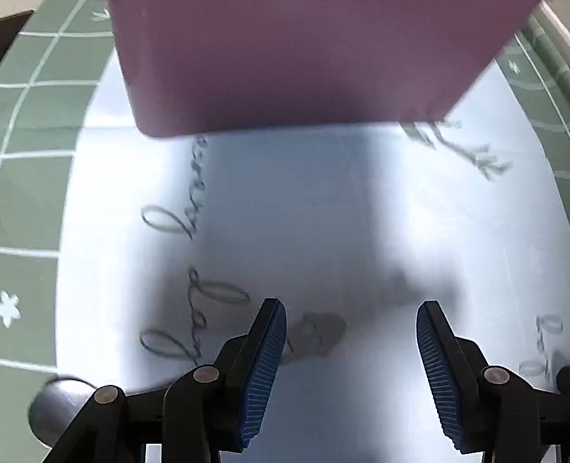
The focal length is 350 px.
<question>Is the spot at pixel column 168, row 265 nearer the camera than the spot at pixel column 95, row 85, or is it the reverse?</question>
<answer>The spot at pixel column 168, row 265</answer>
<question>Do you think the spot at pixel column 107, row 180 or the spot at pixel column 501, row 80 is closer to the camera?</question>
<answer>The spot at pixel column 107, row 180</answer>
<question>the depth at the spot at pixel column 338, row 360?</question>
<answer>Around 13.2 centimetres</answer>
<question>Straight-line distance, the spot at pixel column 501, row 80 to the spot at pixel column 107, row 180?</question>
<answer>Around 29.2 centimetres</answer>
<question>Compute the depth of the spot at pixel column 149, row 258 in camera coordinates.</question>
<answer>Around 13.6 centimetres</answer>
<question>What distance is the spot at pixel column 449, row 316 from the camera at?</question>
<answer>Around 14.6 centimetres</answer>
